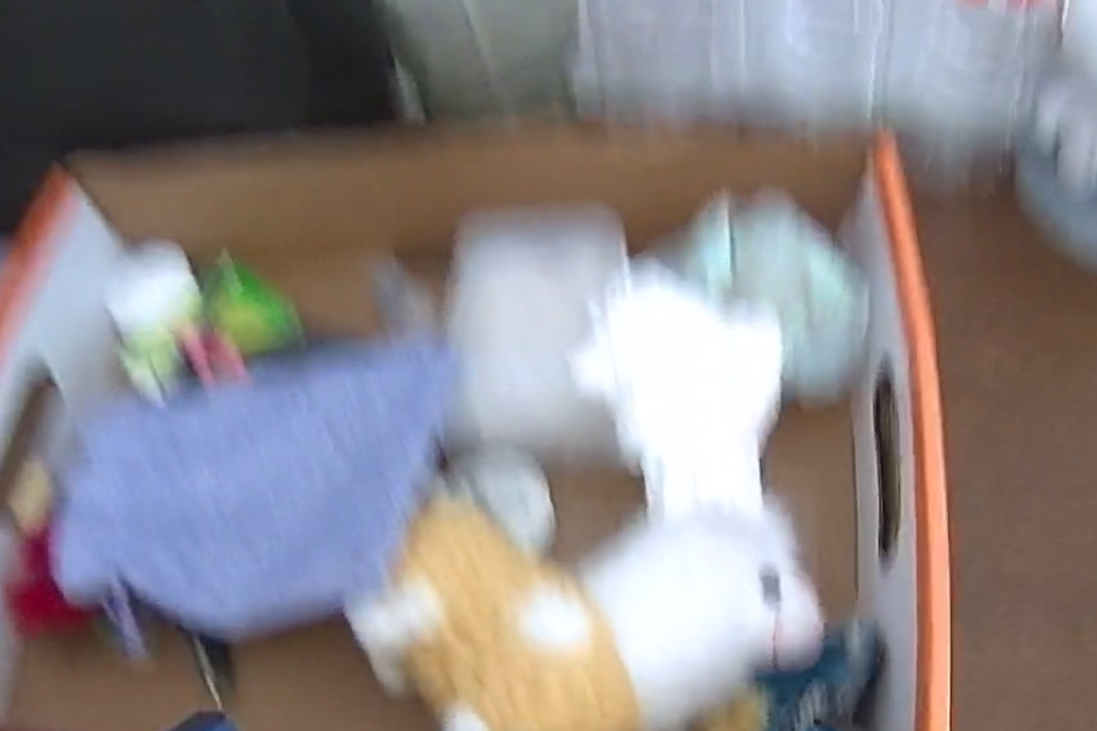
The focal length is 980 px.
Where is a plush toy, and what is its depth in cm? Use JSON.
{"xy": [552, 674], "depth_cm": 26.1}
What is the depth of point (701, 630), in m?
0.271
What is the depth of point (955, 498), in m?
0.326
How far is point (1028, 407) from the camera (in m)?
0.339
